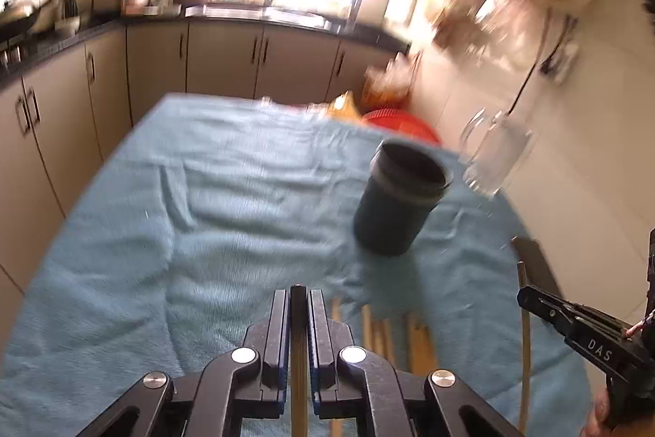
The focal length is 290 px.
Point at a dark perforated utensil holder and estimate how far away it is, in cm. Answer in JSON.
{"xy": [402, 197], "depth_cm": 25.7}
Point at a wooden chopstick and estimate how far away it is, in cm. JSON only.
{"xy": [299, 404], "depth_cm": 11.0}
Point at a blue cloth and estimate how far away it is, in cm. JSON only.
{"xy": [226, 211], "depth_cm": 30.7}
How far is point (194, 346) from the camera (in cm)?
20.2
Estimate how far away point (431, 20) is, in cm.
78.0
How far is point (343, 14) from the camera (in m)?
1.506
